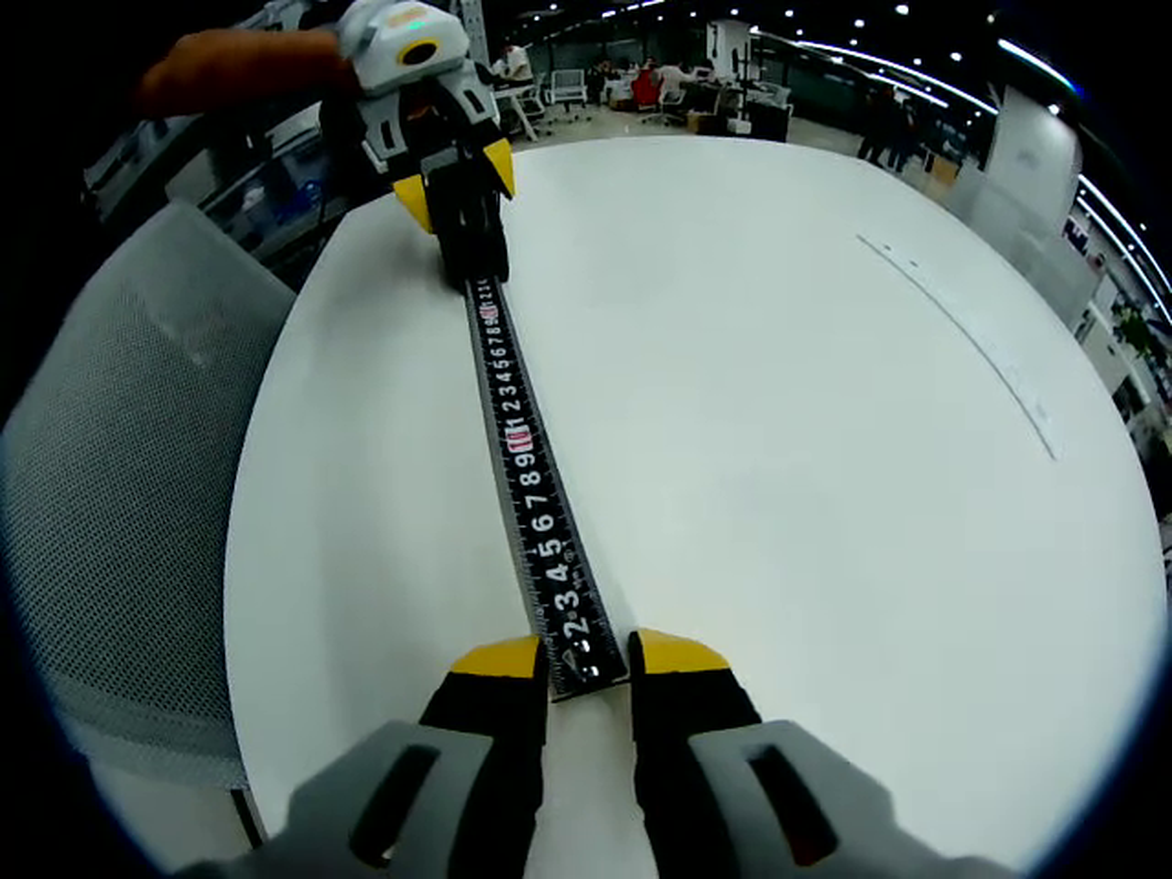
For the tape measure, the width is 2.4 centimeters.
Measured from the camera, the tape measure is 11.9 centimeters away.
